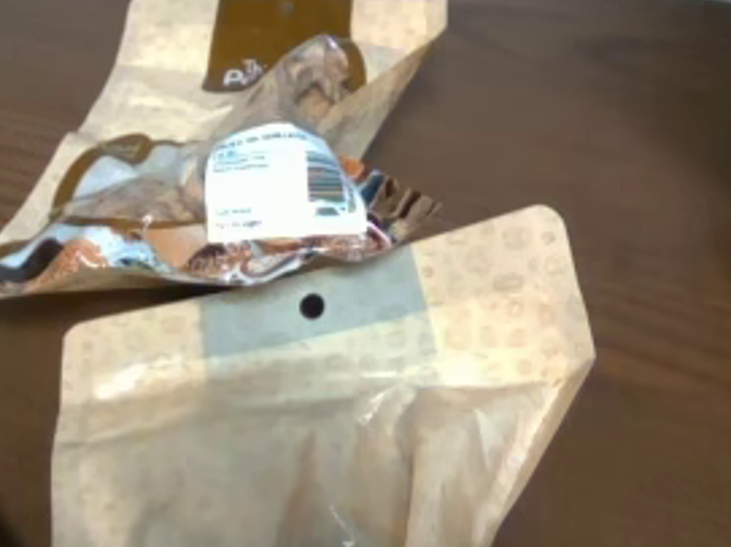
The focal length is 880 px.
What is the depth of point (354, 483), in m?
0.198
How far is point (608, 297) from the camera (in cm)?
32.5
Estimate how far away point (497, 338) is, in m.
0.236
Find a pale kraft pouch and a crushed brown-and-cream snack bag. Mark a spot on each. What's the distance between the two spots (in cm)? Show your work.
Pale kraft pouch: at (292, 462), depth ≈ 20.7 cm
Crushed brown-and-cream snack bag: at (209, 189), depth ≈ 28.0 cm
Gap across the image ≈ 7.6 cm
Depth gap = 28.0 − 20.7 = 7.3 cm
Total distance = √(gap across the image² + depth gap²) = √(7.6² + 7.3²) = 10.5 cm
